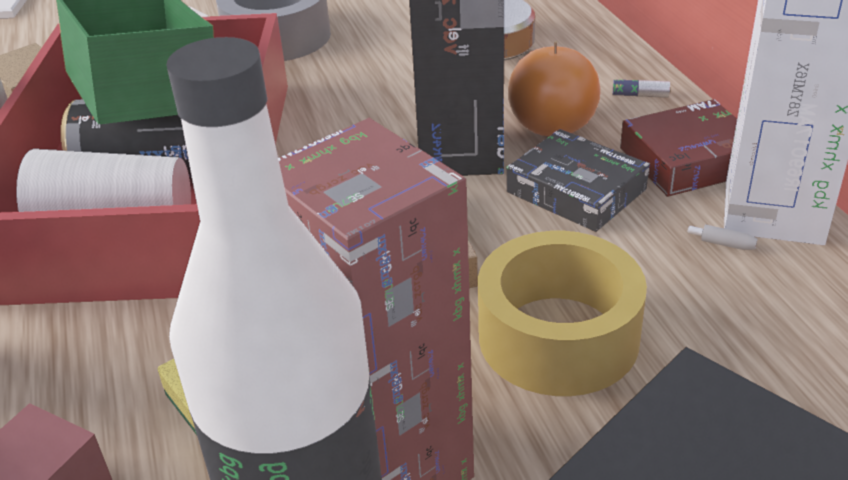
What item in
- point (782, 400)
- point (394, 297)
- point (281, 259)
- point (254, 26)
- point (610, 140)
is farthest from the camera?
point (254, 26)

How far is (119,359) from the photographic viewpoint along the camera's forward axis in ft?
2.086

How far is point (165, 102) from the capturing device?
0.722m

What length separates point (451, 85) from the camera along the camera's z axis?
0.732m

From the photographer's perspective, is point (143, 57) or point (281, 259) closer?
point (281, 259)

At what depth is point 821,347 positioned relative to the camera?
61.3 centimetres

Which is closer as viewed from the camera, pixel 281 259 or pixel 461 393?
pixel 281 259

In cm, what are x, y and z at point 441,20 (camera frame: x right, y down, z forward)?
(1.3, -15.9, 69.9)

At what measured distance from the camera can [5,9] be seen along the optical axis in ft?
3.484

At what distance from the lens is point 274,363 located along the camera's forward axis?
0.352m

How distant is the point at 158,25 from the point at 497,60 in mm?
317

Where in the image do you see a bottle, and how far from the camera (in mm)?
(261, 296), 345 mm

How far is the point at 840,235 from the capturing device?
701mm

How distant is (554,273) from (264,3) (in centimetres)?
52.2

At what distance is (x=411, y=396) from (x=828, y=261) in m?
0.363

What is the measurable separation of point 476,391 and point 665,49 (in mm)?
678

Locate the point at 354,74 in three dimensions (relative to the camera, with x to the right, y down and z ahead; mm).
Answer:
(-67, -159, 929)

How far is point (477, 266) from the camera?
663 millimetres

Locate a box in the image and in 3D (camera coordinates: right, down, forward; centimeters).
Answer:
(399,285), at (-1.1, 2.0, 42.4)
